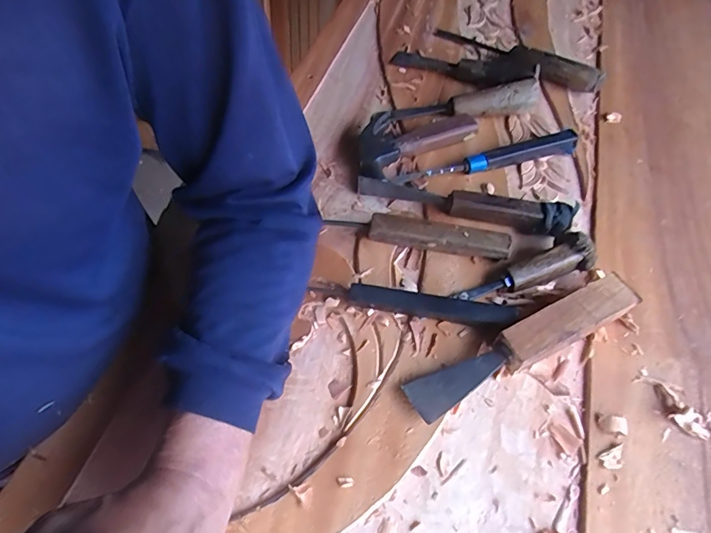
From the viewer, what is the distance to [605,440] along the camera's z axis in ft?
1.211

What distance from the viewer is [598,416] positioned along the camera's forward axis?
38.0 cm

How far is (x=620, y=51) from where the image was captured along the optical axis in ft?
2.185

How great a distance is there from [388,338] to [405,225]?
11.3cm

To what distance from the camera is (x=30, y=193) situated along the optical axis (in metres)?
0.226

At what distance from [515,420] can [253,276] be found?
242 millimetres

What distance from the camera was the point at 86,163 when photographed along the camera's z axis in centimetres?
23.9

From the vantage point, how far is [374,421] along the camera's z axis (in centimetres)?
37.5

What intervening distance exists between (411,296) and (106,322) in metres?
0.251

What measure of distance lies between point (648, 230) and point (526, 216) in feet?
0.464

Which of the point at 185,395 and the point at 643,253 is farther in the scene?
the point at 643,253

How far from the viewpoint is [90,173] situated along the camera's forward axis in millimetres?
246

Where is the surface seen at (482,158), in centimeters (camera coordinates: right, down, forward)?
(14.0, -12.0, 51.5)

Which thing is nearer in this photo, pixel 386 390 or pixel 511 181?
pixel 386 390

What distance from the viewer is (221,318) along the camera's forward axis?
327 mm

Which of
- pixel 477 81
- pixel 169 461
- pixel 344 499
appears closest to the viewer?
pixel 169 461

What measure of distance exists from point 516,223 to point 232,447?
0.344m

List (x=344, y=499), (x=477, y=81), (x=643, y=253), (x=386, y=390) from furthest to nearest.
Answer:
(x=477, y=81) > (x=643, y=253) > (x=386, y=390) > (x=344, y=499)

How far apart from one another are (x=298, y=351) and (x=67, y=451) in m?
0.188

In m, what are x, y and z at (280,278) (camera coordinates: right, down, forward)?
(-0.055, 0.009, 0.341)

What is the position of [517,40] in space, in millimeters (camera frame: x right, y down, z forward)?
(237, -330, 680)

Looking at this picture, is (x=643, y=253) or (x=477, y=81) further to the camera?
(x=477, y=81)

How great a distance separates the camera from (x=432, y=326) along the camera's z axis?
424 millimetres
